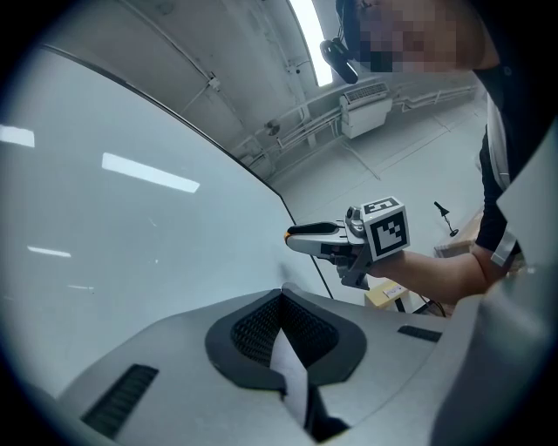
Query: What's the distance to the surface at (331,137) from the camera position (metres)? Return JSON.
Result: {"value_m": 2.068}
Query: How far does the surface at (234,187) lie from the point of view of this shot (metres)? Return JSON.
Result: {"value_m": 0.252}
Query: I'm trying to figure out if the surface at (229,221) or the surface at (159,209) is closer to the camera. Which? Return JSON.
Result: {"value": "surface at (159,209)"}
Query: Work out how far the surface at (207,255) is from the camera's viewpoint. Use metres. Return JSON.
Result: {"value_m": 0.120}
Query: Where along the depth axis is the surface at (390,254), counting from the camera (metres)? Return JSON.
Result: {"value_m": 0.164}
Query: Guess how far the surface at (260,272) is from the lens. Use metres. Return JSON.
Result: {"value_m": 0.173}
